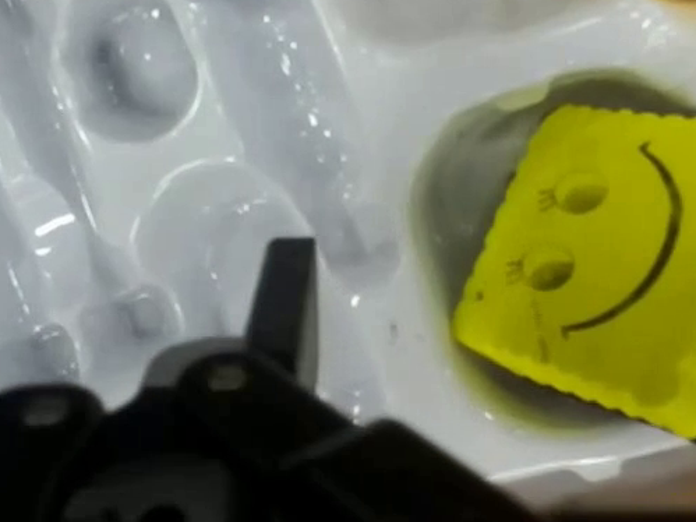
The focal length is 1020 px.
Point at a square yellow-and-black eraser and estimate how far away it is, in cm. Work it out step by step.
Location: (639, 272)
Opposite edges: (582, 400), (691, 116)
Apparent size = √((691 − 582)² + (400 − 116)²) = 304 px
True size ≈ 5.2 cm
Distance from the camera = focal length × true size ÷ apparent size = 1020 × 5.2 ÷ 304 = 17.4 cm
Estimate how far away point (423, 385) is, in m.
0.182
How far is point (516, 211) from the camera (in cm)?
18.4
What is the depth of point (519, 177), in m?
0.186
